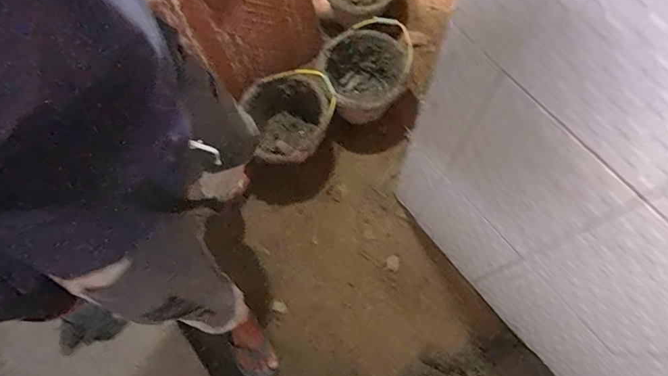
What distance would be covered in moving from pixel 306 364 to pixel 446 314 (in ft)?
1.514

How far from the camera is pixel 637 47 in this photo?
46.0 cm

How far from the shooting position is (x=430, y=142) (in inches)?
38.88

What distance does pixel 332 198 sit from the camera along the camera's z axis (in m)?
1.493

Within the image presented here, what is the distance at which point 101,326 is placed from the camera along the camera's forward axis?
4.273ft

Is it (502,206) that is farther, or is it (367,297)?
(367,297)

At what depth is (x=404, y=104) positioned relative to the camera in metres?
1.529

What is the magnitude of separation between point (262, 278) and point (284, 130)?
0.525 m

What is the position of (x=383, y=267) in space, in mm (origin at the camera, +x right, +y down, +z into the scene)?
(160, 260, 1397)

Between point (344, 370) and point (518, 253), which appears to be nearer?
point (518, 253)

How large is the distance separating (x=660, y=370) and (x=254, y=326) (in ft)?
3.294

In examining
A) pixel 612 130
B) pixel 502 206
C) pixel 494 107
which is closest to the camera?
pixel 612 130

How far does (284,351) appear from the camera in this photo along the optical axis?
51.62 inches

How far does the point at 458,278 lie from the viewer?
135.4 centimetres

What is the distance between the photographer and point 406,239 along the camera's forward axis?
1.415 metres

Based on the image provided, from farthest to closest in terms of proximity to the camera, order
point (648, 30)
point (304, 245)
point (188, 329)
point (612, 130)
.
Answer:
1. point (304, 245)
2. point (188, 329)
3. point (612, 130)
4. point (648, 30)

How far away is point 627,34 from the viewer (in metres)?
0.461

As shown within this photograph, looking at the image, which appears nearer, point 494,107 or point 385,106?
point 494,107

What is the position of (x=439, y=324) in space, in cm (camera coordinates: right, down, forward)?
(32.6, 42.3, 132.4)

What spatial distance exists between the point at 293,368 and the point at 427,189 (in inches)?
26.63

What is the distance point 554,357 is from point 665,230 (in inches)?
29.20

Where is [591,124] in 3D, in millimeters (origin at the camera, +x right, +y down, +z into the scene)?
(335, -82, 570)

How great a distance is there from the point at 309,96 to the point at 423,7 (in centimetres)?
67.6
